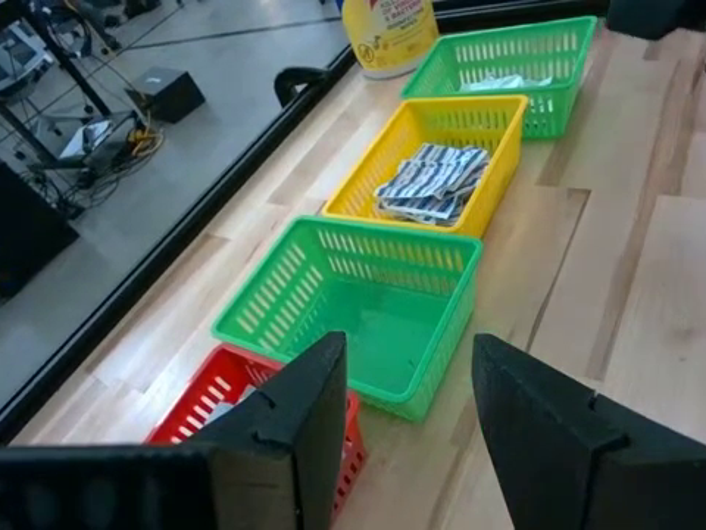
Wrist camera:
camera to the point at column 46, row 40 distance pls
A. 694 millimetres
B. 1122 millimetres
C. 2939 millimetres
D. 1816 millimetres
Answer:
C
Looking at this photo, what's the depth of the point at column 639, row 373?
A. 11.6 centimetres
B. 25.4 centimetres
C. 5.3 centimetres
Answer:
B
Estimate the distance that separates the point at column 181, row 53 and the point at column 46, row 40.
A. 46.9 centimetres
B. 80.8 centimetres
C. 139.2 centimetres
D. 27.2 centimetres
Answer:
C
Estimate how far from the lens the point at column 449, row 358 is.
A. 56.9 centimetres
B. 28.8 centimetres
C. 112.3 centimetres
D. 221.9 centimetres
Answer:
B
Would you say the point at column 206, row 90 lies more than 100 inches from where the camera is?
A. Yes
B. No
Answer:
A
